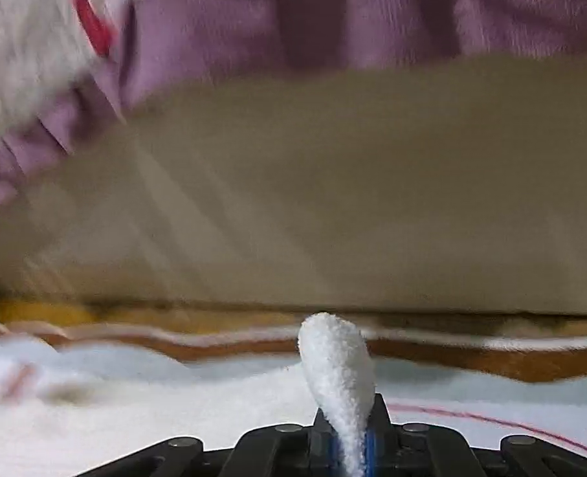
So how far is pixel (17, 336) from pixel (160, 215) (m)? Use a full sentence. The distance from pixel (17, 336) to pixel (160, 215) is 0.386 metres.
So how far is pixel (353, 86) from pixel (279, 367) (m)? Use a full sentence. The distance from pixel (353, 86) to pixel (279, 367) is 0.184 metres.
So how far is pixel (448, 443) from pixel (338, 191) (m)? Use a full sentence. The distance from pixel (448, 443) to pixel (338, 191) is 0.212 metres.
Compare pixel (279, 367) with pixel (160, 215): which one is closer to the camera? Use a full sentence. Of pixel (279, 367) and pixel (160, 215), the shallower in depth is pixel (279, 367).
